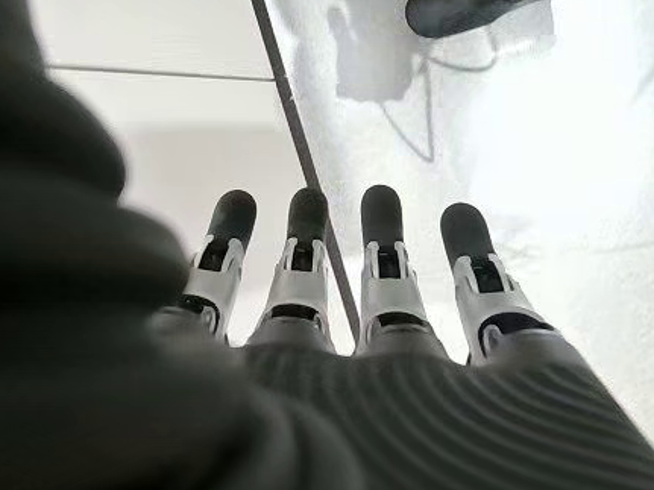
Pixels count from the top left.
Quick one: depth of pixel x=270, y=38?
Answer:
The depth is 52.3 cm.
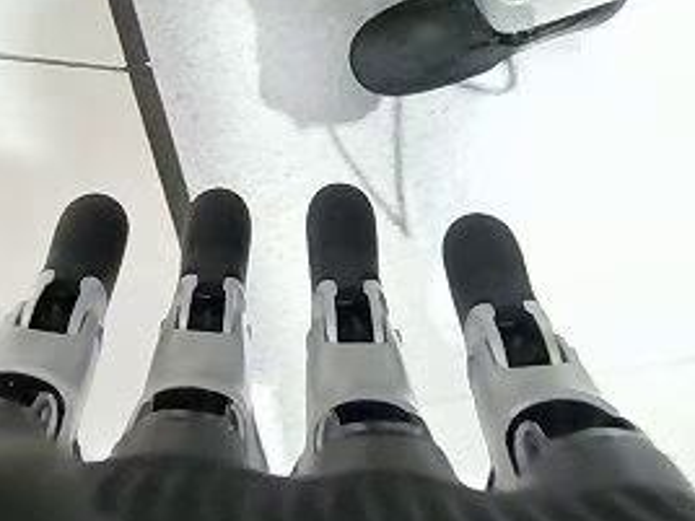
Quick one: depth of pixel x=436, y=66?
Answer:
The depth is 51.4 cm.
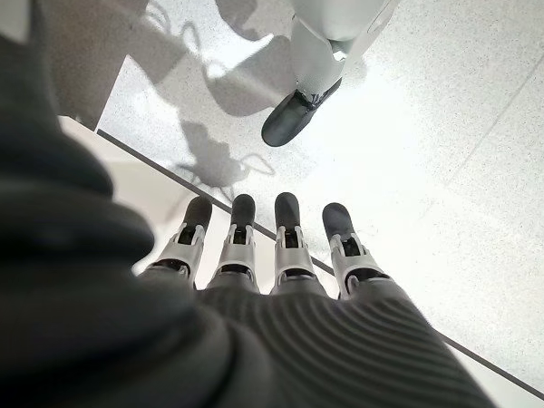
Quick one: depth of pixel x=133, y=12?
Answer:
The depth is 50.6 cm.
